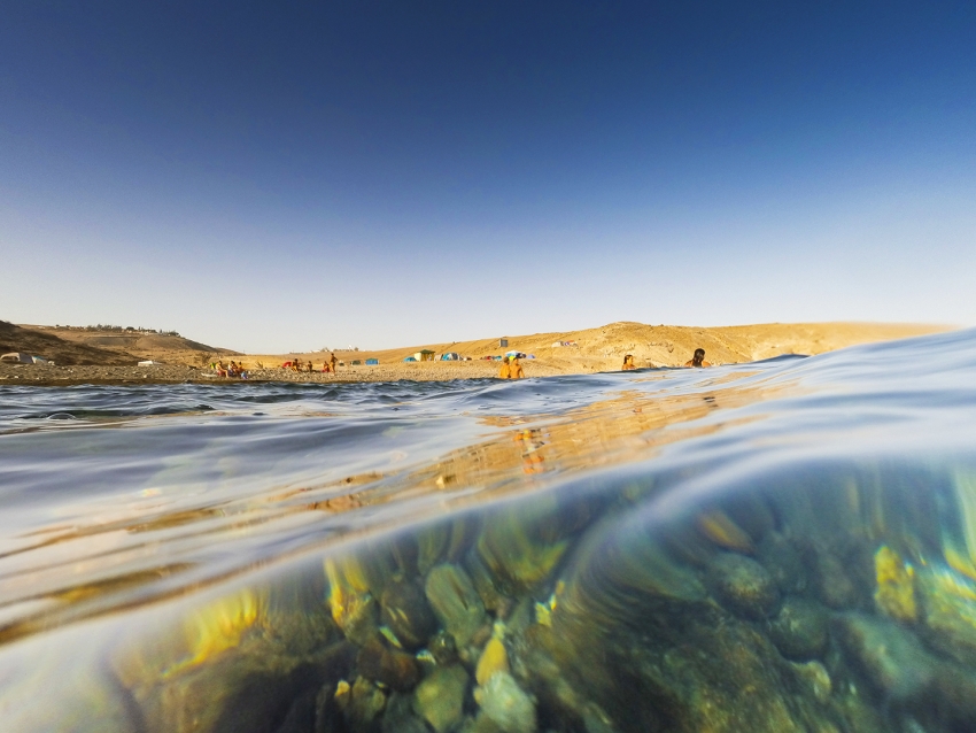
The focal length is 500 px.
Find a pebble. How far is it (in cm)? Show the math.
Pixel: (885, 654)
Opposite edges: (838, 616), (926, 686)
Span in the image = sqrt((926 - 838)^2 + (686 - 616)^2) = 112 px
Physical span ≈ 18.2 cm
Distance = focal length * physical span / span in the image = 500 * 18.2 / 112 = 81.2 cm
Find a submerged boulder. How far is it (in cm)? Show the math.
Pixel: (455, 602)
Opposite edges: (438, 565), (471, 638)
Span in the image = sqrt((471 - 438)^2 + (638 - 565)^2) = 80 px
Physical span ≈ 16.5 cm
Distance = focal length * physical span / span in the image = 500 * 16.5 / 80 = 103.1 cm
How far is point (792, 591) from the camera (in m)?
0.931
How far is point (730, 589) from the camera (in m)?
0.956
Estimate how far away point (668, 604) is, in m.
0.941
